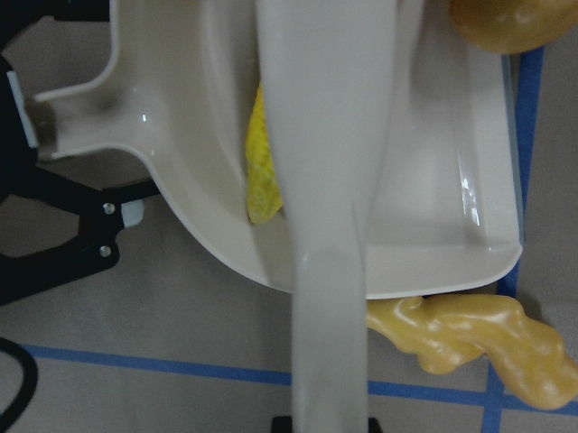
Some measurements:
spatial distance the point at (377, 69) to the point at (234, 120) (inches)	5
distance to the point at (67, 360) minus distance to the point at (449, 210) (inches)	4
the point at (234, 120) depth (from camera) (inches)	9
range to the point at (114, 269) (inches)	12
